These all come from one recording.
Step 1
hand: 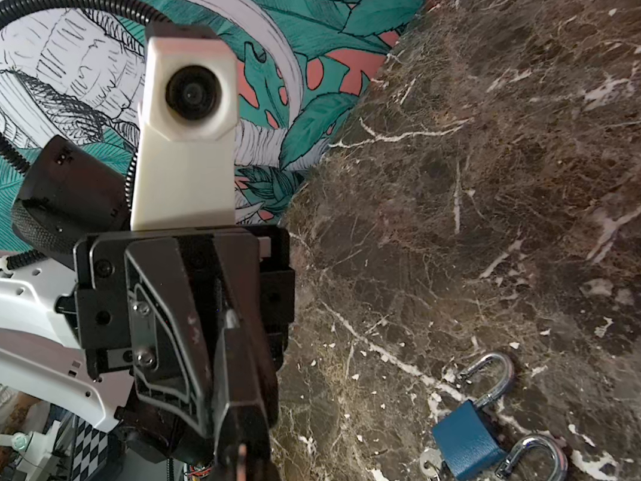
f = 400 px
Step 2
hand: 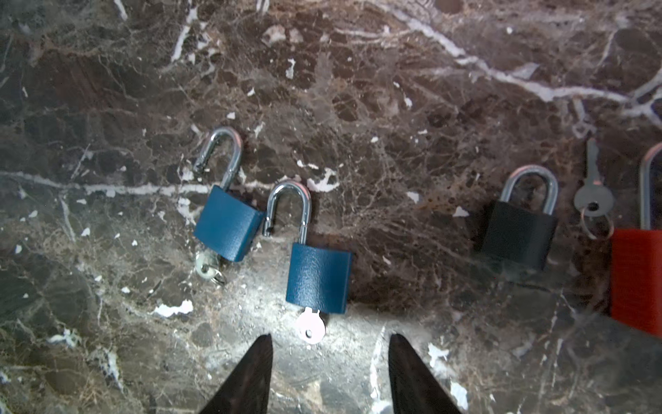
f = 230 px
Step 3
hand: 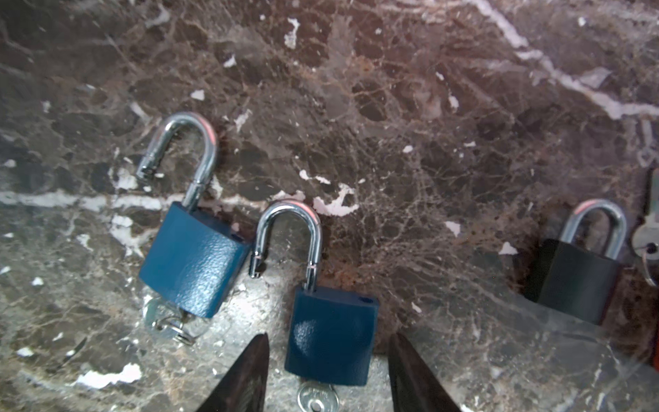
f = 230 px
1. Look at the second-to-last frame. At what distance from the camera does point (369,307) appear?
Roughly 0.145 metres from the viewpoint.
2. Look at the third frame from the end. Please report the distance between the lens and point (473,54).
Approximately 0.527 metres.
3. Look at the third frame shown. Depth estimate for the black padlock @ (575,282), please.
0.101 metres, roughly.
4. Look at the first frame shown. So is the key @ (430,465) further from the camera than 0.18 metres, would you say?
yes
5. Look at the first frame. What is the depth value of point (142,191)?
Estimated at 0.166 metres.
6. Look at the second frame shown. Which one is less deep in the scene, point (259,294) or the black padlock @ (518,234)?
That would be the black padlock @ (518,234).
